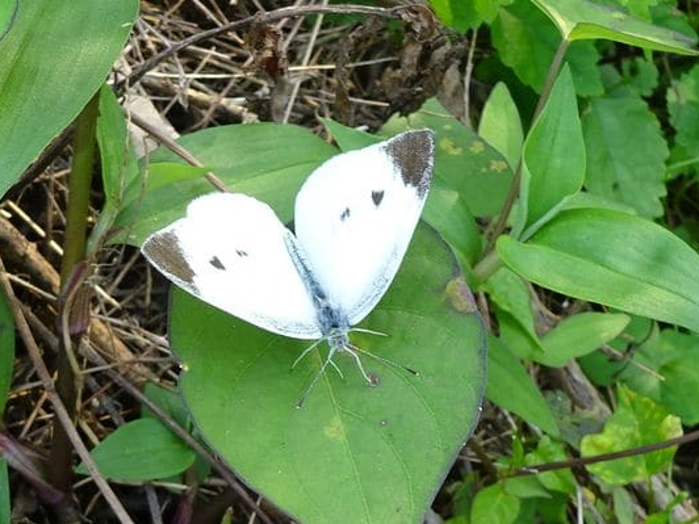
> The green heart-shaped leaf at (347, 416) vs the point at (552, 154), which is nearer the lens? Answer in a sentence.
The closer one is the green heart-shaped leaf at (347, 416).
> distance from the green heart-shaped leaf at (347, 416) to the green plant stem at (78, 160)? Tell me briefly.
About 5.4 centimetres apart.
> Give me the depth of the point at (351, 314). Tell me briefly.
Approximately 20.6 centimetres.
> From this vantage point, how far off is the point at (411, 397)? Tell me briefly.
Around 20.1 centimetres.
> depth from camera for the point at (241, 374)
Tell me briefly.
20.3 centimetres or so.
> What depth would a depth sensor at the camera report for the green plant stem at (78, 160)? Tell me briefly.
21.7 centimetres or so.
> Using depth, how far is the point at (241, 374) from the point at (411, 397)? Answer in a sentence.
It comes to 2.3 centimetres.
